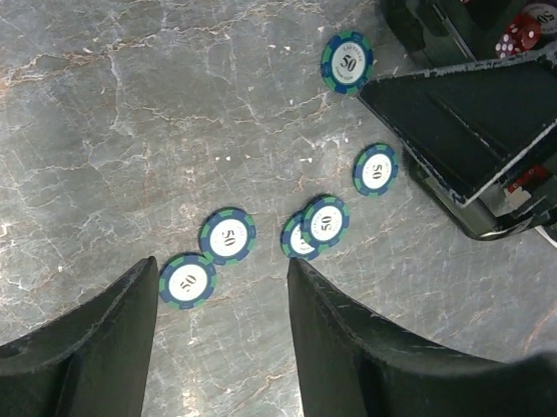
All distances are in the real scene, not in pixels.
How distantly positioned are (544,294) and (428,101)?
38.5cm

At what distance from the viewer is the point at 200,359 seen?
30.9cm

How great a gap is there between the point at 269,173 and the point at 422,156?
0.357 ft

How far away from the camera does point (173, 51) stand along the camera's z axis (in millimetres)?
240

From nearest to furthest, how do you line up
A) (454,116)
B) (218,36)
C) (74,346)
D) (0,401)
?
1. (0,401)
2. (74,346)
3. (454,116)
4. (218,36)

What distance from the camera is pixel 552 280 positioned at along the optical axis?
19.54 inches

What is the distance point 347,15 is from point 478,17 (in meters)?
0.08

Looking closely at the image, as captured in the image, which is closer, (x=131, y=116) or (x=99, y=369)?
(x=99, y=369)

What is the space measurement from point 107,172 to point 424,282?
289mm

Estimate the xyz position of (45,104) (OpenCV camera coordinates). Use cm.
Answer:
(-12.3, -5.5, 21.5)

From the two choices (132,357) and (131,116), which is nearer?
(132,357)

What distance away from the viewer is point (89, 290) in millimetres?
255

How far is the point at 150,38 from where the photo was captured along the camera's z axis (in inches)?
9.12

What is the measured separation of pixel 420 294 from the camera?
15.81 inches

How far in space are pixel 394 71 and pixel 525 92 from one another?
13.9cm

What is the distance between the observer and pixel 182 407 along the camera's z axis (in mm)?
314

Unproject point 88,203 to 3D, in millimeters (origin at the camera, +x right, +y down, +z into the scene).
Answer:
(-110, -3, 240)

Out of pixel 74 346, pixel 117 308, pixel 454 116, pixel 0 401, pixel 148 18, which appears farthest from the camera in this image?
pixel 148 18

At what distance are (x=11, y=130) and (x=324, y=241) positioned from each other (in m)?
0.21

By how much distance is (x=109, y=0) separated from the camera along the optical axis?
217 mm

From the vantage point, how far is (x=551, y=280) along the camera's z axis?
49.6 cm

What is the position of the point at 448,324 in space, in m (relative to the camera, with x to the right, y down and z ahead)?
(0.161, 0.112, 0.434)

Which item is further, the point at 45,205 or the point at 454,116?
the point at 45,205
